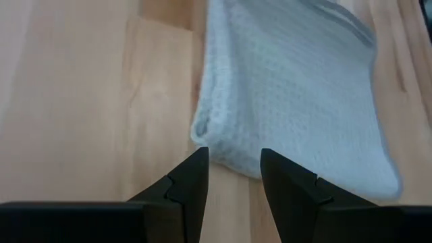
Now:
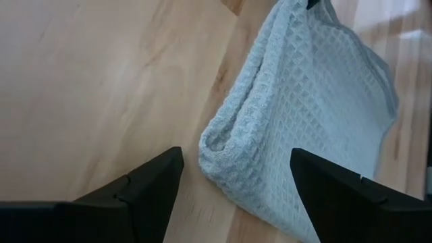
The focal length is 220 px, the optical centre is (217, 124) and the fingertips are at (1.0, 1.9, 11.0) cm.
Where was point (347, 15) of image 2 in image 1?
out of view
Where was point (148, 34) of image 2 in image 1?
[124, 76]
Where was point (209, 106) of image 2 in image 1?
[193, 110]
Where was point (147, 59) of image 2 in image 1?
[130, 95]
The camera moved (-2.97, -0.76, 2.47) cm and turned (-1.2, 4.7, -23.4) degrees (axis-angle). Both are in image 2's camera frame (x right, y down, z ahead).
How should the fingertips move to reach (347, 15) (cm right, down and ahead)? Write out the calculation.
Same point in image 1: out of view, so can't triangulate
Estimated depth ≈ 22.2 cm
Right of the camera ≈ 13.4 cm
Down from the camera ≈ -11.2 cm
Offset = (right, down, depth) - fingertips = (13.4, -11.2, 22.2) - (1.0, 1.9, 11.0) = (12.4, -13.1, 11.2) cm
Between the fingers? no
